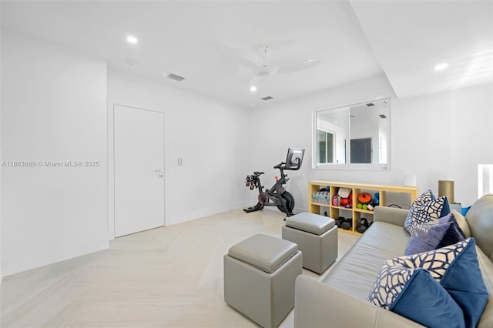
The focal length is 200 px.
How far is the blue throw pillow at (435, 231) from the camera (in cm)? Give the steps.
Opposite edges: (404, 254), (462, 231)
Actual size ≈ 37.8 cm
Size in the image = sqrt((462 - 404)^2 + (254 - 231)^2) = 62 px
Depth = focal length * actual size / size in the image = 200 * 37.8 / 62 = 121.9 cm
